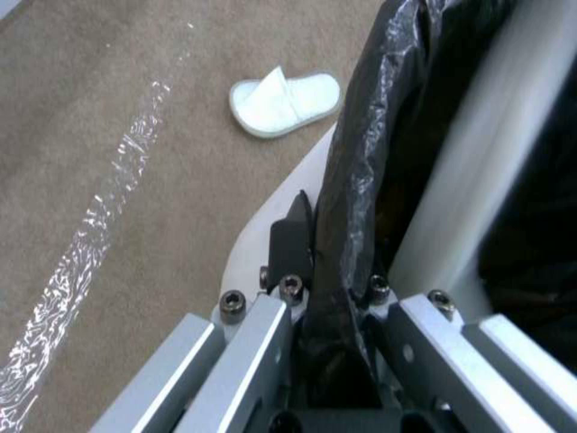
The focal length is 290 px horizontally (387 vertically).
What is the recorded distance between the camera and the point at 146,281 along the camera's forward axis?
440 mm

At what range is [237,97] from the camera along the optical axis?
1.878 ft

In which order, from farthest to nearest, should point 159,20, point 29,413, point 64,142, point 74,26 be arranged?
point 159,20 > point 74,26 > point 64,142 > point 29,413

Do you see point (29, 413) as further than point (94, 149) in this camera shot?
No

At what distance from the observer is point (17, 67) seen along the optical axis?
46.4 centimetres

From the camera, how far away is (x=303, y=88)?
2.102 ft

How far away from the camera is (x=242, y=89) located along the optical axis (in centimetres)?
59.2

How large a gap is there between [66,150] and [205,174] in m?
0.213

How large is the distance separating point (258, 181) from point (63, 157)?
31.4cm

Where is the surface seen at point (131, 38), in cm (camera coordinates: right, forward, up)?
(-30.0, 55.6, 25.5)

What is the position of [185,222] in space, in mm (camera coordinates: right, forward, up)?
(-172, 490, -7)

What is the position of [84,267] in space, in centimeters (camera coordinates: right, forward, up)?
(-29.2, 41.7, -5.5)

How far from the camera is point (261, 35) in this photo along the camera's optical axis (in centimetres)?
68.4

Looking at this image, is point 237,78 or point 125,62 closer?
point 125,62

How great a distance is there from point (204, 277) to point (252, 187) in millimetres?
157

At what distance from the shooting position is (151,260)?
0.452m

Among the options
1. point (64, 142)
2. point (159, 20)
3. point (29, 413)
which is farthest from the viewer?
point (159, 20)

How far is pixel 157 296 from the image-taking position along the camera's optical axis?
1.441 ft

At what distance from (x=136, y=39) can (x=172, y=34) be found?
0.226ft

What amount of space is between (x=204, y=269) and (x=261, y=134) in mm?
226

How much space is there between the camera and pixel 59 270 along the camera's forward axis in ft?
1.327

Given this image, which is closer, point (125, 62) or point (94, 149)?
point (94, 149)

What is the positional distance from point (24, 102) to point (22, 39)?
0.093 m
